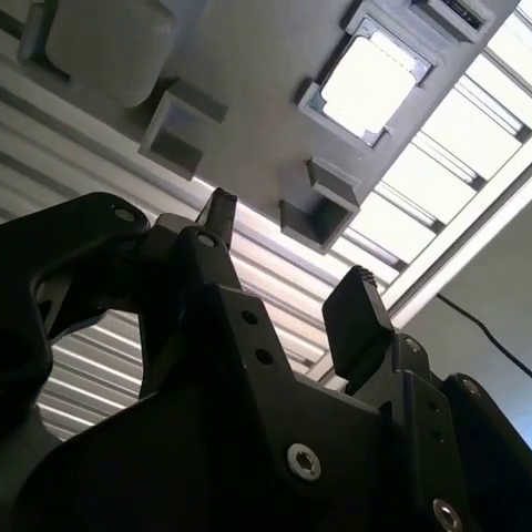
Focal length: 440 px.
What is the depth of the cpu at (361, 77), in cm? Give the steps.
Actual size ≈ 4.3 cm
Edges: (339, 61), (400, 105)
Size in the image = √((400 - 339)² + (105 - 61)²) = 75 px
Depth = focal length · actual size / size in the image = 440 · 4.3 / 75 = 25.2 cm
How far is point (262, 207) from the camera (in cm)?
29.9
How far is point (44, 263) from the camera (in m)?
0.079
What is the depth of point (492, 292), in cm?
138.3
